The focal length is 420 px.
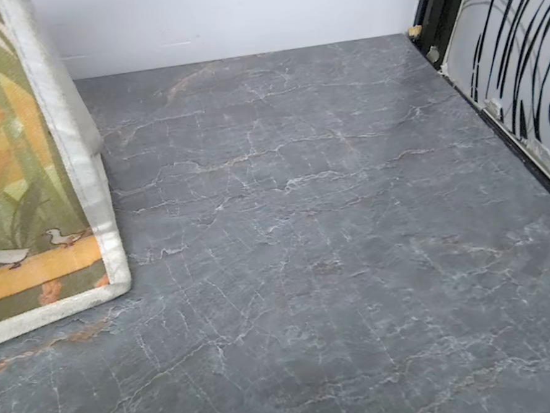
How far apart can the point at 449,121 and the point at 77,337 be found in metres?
0.296

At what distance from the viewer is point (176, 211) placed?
268 mm

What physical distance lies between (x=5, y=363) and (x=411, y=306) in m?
0.212

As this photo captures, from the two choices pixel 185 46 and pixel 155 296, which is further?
pixel 185 46

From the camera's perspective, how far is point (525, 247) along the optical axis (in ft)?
0.834

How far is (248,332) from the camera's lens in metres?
0.210

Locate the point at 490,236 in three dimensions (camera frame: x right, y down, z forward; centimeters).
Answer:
(12.3, 1.8, 25.9)

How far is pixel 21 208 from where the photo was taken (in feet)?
0.600

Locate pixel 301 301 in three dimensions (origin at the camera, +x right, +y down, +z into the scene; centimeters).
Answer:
(1.3, 4.8, 22.3)

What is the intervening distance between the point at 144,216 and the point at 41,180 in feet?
0.295

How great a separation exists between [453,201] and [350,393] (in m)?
0.142

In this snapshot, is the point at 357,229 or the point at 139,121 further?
the point at 139,121

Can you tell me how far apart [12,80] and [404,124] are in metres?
0.271

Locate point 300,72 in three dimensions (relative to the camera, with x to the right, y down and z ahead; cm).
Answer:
(1.9, -11.2, 39.4)

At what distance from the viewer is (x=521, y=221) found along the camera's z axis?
26.8cm

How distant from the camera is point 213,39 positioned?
1.450ft

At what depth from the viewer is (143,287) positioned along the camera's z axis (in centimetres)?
22.7

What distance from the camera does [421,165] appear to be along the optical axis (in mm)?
303

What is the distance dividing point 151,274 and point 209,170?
0.092 metres

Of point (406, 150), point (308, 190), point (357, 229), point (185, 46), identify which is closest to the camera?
point (357, 229)

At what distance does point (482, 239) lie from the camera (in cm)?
25.7

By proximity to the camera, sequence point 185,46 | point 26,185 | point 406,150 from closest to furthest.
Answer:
point 26,185 < point 406,150 < point 185,46

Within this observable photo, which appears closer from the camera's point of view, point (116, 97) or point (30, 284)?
point (30, 284)
